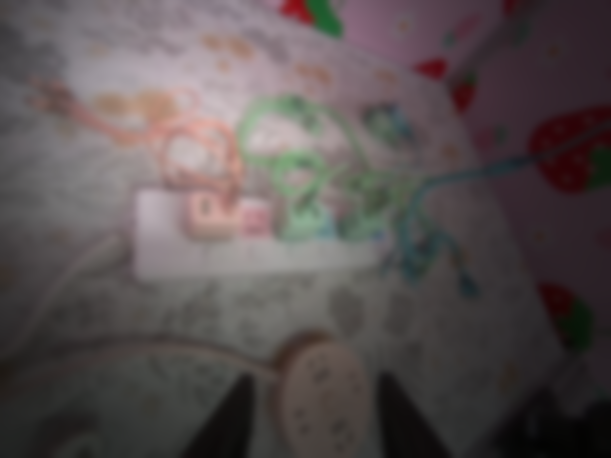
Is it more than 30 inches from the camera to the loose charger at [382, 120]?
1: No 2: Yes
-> 1
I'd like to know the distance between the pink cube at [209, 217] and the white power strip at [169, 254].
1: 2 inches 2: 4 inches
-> 1
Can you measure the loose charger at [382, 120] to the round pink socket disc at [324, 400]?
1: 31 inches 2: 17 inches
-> 2
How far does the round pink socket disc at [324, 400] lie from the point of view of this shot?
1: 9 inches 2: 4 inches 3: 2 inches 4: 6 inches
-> 1
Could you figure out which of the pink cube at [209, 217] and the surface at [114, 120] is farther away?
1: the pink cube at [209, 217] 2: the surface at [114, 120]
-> 2
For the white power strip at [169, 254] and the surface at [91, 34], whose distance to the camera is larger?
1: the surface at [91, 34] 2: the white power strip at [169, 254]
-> 1
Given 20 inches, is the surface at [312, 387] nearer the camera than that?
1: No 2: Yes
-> 2
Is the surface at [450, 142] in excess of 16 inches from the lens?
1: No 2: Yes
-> 2
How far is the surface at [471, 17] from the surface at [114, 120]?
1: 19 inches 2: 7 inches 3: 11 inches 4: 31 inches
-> 4
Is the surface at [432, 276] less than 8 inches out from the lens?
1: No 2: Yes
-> 1
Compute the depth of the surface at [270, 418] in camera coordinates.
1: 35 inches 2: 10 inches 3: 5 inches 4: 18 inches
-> 2
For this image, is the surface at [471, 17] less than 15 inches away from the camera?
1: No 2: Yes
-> 1
